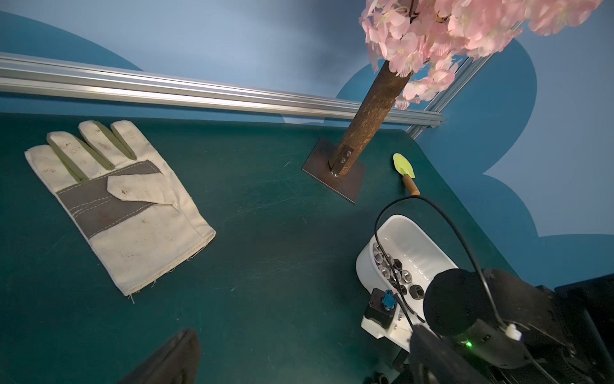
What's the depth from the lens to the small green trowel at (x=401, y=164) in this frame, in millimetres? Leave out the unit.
609
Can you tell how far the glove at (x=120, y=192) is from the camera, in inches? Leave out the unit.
11.6
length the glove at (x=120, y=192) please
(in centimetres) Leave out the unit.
22.3
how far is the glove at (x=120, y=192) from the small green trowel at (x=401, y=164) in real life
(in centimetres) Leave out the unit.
62.3
